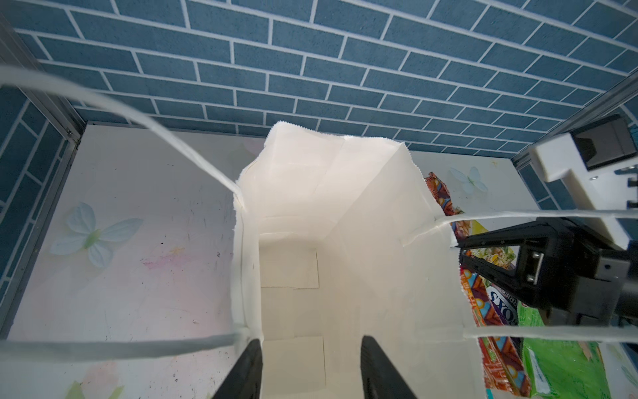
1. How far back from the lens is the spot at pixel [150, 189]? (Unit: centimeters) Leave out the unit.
40.8
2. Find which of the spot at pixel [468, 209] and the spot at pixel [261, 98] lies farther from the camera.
spot at pixel [468, 209]
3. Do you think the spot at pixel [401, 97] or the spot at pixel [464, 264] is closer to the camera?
spot at pixel [464, 264]
